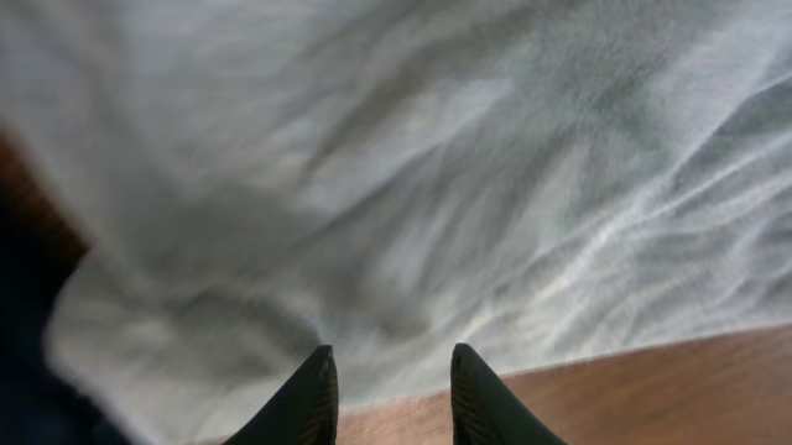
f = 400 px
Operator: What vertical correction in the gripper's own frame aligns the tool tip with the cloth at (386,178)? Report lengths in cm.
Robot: In the gripper's frame, the vertical correction needed to align with the cloth at (386,178) is 3.8 cm up.
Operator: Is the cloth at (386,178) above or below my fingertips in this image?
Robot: The cloth at (386,178) appears above the fingertips in the image.
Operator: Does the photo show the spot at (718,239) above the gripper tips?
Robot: Yes.
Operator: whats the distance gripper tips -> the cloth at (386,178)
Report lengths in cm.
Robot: From the fingertips, the distance to the cloth at (386,178) comes to 4.5 cm.
